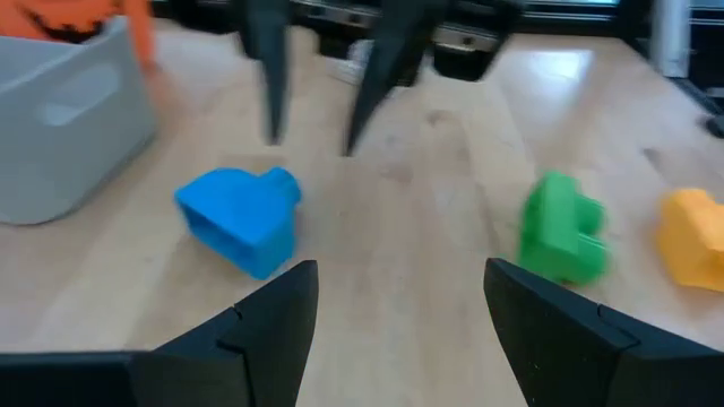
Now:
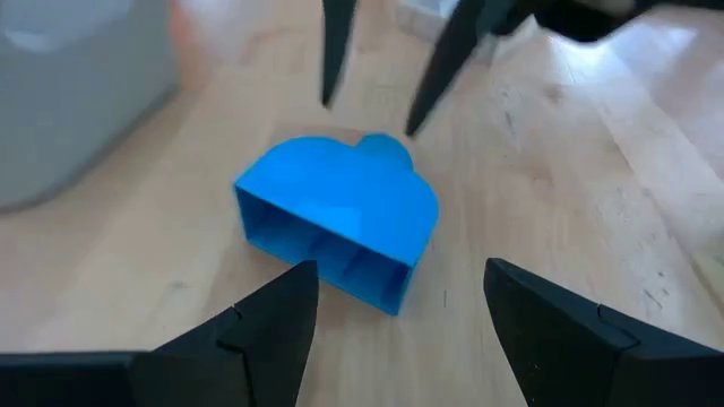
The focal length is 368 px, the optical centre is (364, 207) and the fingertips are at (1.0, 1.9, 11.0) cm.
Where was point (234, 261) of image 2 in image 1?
[184, 244]
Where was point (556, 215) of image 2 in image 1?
[406, 206]
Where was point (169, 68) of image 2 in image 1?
[145, 121]
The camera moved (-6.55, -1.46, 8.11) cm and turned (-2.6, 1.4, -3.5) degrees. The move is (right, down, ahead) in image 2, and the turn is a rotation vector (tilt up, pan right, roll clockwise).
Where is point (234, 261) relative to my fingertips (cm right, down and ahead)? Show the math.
Match in image 1: (184, 244)
Lens distortion: small
Corrected for the turn = (184, 244) rotated by (2.6, -1.4, 3.5) degrees = (172, 216)
Parallax in x = 172 − 234 = -62 px
Pixels from centre = 172 − 364 = -192 px
Depth = (focal length × move right − pixels from centre × move ahead) ÷ parallax = (368 × (-6.55) − (-192) × 8.11) ÷ (-62) = (-2410.4 − (-1557.12)) ÷ (-62) = -853.28 ÷ (-62) = 13.8 cm
Right of the camera = (x − centre x) × depth ÷ focal length = (234 − 364) × 13.8 ÷ 368 = -4.9 cm
Down from the camera = (y − centre y) × depth ÷ focal length = (261 − 207) × 13.8 ÷ 368 = 2.0 cm
Offset = (right, down, depth) − fingertips = (-4.9, 2.0, 13.8) − (1.0, 1.9, 11.0) = (-5.9, 0.1, 2.8) cm
If I closed now, would that point be between the fingertips? no
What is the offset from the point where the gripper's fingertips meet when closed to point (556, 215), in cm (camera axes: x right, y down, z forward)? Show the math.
Match in image 1: (406, 206)
Lens distortion: small
Corrected for the turn = (406, 206) rotated by (2.6, -1.4, 3.5) degrees = (397, 192)
Parallax in x = 397 − 556 = -159 px
Pixels from centre = 397 − 364 = 33 px
Depth = (focal length × move right − pixels from centre × move ahead) ÷ parallax = (368 × (-6.55) − 33 × 8.11) ÷ (-159) = (-2410.4 − 267.63) ÷ (-159) = -2678.03 ÷ (-159) = 16.8 cm
Right of the camera = (x − centre x) × depth ÷ focal length = (556 − 364) × 16.8 ÷ 368 = 8.8 cm
Down from the camera = (y − centre y) × depth ÷ focal length = (215 − 207) × 16.8 ÷ 368 = 0.4 cm
Offset = (right, down, depth) − fingertips = (8.8, 0.4, 16.8) − (1.0, 1.9, 11.0) = (7.8, -1.5, 5.8) cm
If I closed now, would that point be between the fingertips? no
